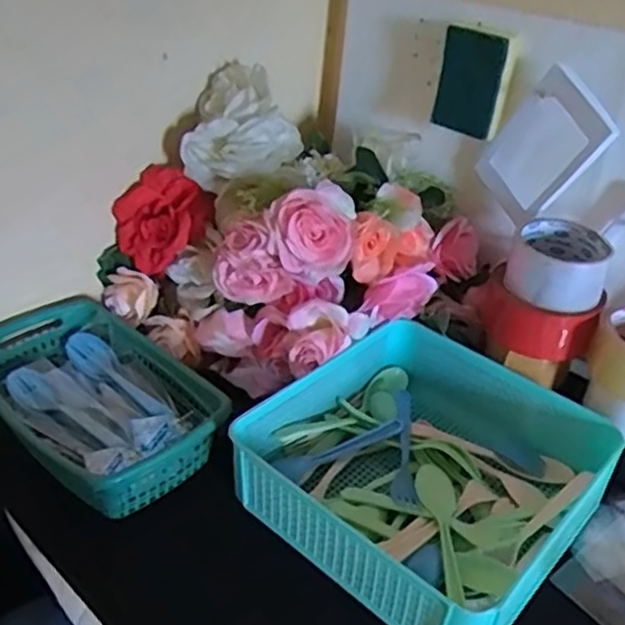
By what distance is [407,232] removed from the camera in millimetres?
670

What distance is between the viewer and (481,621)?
445 millimetres

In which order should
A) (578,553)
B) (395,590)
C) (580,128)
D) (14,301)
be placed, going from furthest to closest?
(14,301)
(580,128)
(578,553)
(395,590)

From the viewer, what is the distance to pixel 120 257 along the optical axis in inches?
28.92

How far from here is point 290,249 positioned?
626 millimetres

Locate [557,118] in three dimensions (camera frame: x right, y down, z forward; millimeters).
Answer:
(229, -181, 636)

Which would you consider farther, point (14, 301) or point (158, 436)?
point (14, 301)

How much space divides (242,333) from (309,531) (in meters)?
0.23

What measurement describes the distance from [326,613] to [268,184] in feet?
1.31

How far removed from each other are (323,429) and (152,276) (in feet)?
0.84

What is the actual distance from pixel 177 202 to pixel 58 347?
0.633 ft

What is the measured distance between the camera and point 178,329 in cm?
72.5

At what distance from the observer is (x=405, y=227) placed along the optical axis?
66.2 centimetres

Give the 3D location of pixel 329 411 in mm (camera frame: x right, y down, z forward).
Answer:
(17, 96, 668)

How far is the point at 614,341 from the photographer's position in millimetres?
583

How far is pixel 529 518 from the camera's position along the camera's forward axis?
22.29 inches

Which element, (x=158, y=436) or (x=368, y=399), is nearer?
(x=158, y=436)

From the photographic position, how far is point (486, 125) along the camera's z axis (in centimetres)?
69.4

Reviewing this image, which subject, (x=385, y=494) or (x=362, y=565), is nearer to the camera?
(x=362, y=565)

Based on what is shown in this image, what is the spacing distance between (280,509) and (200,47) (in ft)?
1.61

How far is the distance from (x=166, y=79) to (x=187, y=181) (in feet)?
0.38

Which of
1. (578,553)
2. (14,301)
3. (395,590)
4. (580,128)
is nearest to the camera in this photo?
(395,590)

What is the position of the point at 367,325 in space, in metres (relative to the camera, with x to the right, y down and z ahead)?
(0.054, 0.013, 0.674)
